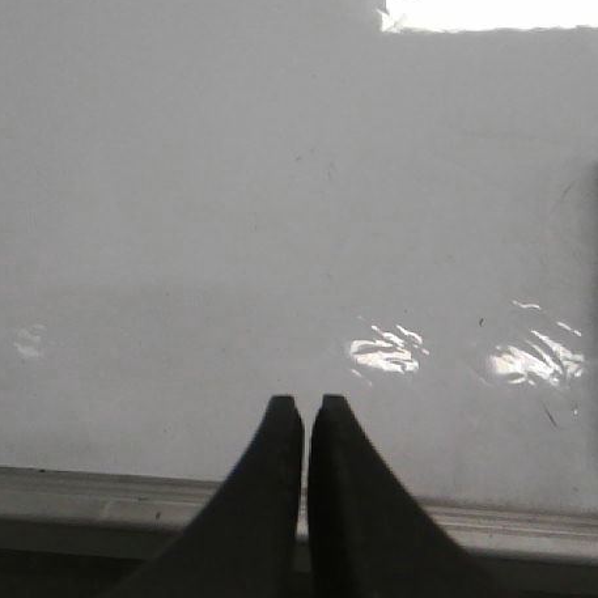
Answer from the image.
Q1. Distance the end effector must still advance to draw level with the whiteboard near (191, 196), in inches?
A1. 6.2

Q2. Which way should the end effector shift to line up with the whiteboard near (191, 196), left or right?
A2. left

